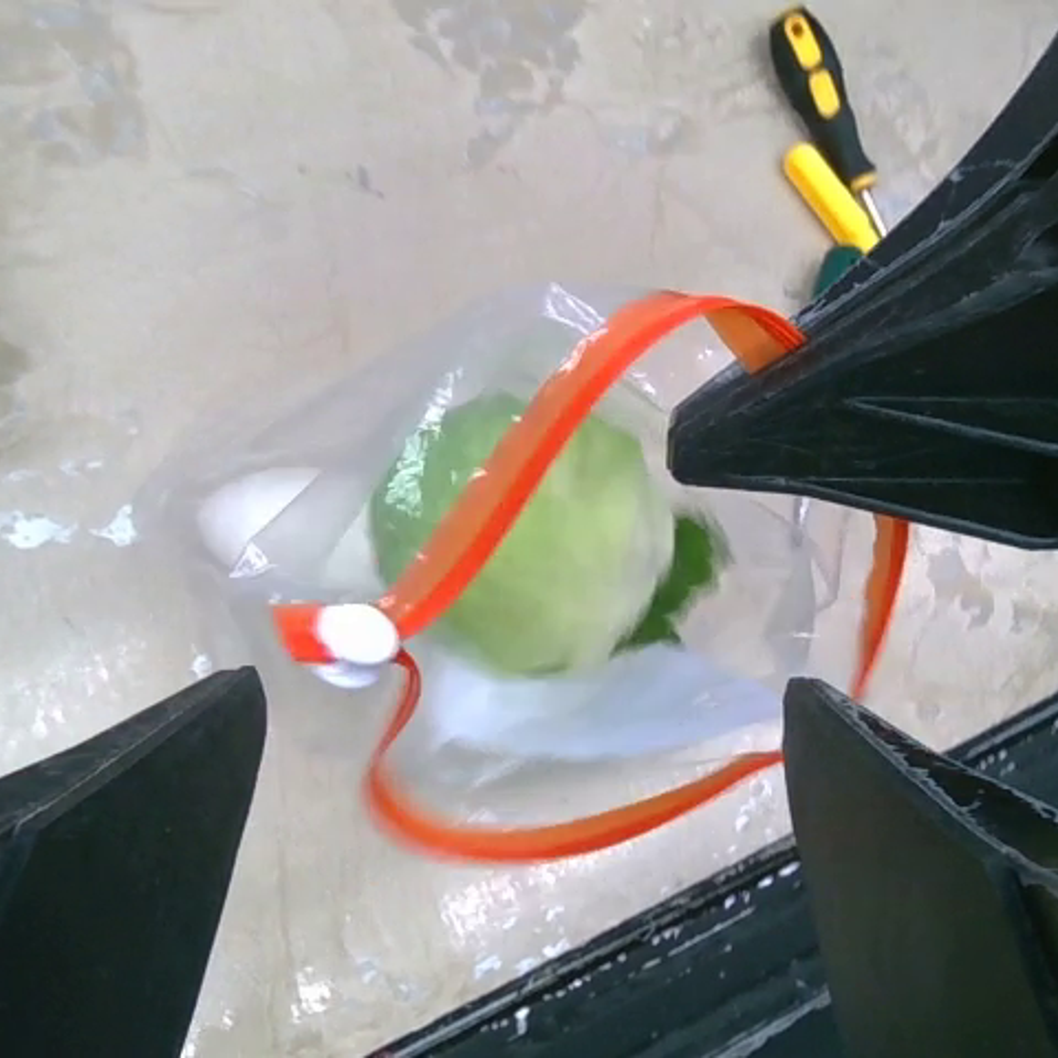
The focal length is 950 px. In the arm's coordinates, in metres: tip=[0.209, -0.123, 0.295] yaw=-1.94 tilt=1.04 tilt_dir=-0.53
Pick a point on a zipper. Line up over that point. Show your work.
Zipper: pixel (549, 430)
Where the gripper would land: (379, 697)
Gap right in the image ≈ 0.010 m
Gap up in the image ≈ 0.050 m
Image right, in the arm's axes = (cos(yaw), sin(yaw)) = (cos(-1.94), sin(-1.94)) = (-0.361, -0.933)
Image up, in the arm's axes = (-sin(yaw), cos(yaw)) = (0.933, -0.361)
Move = gap right · image right + gap up · image up = 0.010 · (-0.361, -0.933) + 0.050 · (0.933, -0.361) = (0.043, -0.027) m
Goal = tip + move = (0.209, -0.123) + (0.043, -0.027) = (0.252, -0.150) m
Distance to move = √(0.043² + (-0.027)²) = 0.051 m
Lined up already (within 0.02 m)? 0.051 ≥ 0.02, so no
